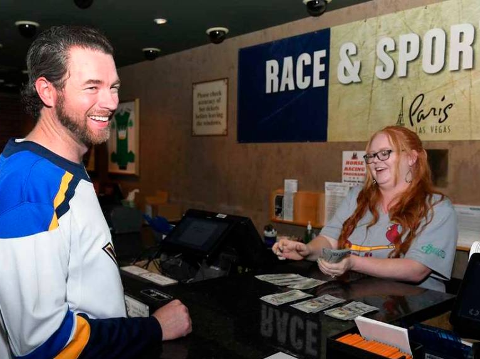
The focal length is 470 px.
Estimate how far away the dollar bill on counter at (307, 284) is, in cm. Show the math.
Endpoints: (287, 287), (326, 281)
True size ~ 15.2 cm
Size in the image = sqrt((326 - 287)**2 + (287 - 281)**2) = 39 px
Depth = focal length * true size / size in the image = 470 * 15.2 / 39 = 183.2 cm
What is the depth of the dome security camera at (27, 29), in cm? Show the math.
Endpoints: (15, 25), (39, 25)
True size ~ 21.2 cm
Size in the image = 39 - 15 = 24 px
Depth = focal length * true size / size in the image = 470 * 21.2 / 24 = 415.2 cm
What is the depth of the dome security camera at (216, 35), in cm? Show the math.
Endpoints: (205, 32), (228, 32)
True size ~ 20.5 cm
Size in the image = 228 - 205 = 23 px
Depth = focal length * true size / size in the image = 470 * 20.5 / 23 = 418.9 cm
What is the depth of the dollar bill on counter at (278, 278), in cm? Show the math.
Endpoints: (256, 278), (301, 276)
True size ~ 18.1 cm
Size in the image = sqrt((301 - 256)**2 + (278 - 276)**2) = 45 px
Depth = focal length * true size / size in the image = 470 * 18.1 / 45 = 189.0 cm
